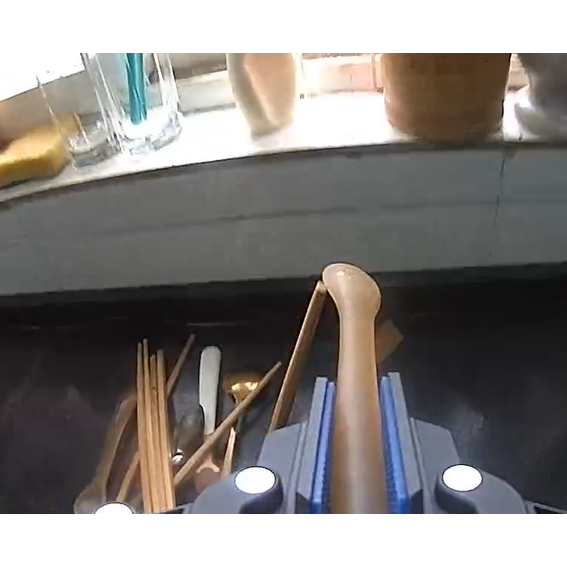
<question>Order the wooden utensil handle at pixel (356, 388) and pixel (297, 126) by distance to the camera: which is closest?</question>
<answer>the wooden utensil handle at pixel (356, 388)</answer>
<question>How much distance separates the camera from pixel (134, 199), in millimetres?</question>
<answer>around 371 millimeters</answer>
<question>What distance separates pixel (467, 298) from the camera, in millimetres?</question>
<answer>around 392 millimeters</answer>
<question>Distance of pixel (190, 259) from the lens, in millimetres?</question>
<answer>around 416 millimeters</answer>
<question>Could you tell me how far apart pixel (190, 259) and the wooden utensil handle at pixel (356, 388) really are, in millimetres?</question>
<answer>around 324 millimeters</answer>
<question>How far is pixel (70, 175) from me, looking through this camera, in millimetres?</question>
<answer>around 371 millimeters</answer>
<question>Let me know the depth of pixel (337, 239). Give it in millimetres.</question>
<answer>around 379 millimeters</answer>
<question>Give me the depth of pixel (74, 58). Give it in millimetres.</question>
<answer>around 380 millimeters</answer>
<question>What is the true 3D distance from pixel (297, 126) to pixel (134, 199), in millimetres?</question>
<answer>around 148 millimeters</answer>
